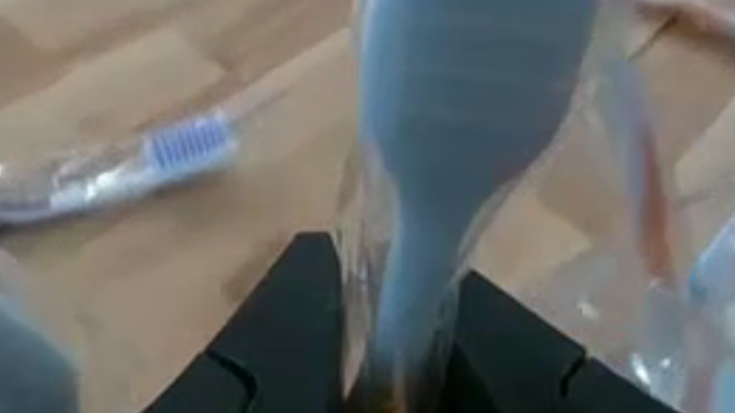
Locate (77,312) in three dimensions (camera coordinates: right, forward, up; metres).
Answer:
(-0.086, 0.267, -0.031)

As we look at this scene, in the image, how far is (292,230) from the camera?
12.14 inches

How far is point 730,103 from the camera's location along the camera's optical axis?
415mm

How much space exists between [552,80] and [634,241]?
11.05 inches

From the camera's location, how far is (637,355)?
30.8 centimetres

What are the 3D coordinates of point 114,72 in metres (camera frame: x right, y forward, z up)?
(-0.095, 0.335, 0.051)

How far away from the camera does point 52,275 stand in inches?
10.74

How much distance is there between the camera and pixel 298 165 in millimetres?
328

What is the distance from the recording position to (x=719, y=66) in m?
0.430

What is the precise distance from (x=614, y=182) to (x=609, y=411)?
304 mm

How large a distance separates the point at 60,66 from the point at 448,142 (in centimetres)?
28.5

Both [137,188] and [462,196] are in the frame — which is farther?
[137,188]

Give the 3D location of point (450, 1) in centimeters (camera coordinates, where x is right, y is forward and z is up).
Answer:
(0.6, 7.2, 1.6)

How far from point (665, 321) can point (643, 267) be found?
0.024m

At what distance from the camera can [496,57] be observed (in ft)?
0.241

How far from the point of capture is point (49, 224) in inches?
11.19

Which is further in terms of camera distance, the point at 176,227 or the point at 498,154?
the point at 176,227

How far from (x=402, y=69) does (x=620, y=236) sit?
284 millimetres

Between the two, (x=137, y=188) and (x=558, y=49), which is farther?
(x=137, y=188)

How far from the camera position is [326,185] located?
1.070 feet

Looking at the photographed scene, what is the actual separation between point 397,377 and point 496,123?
26mm
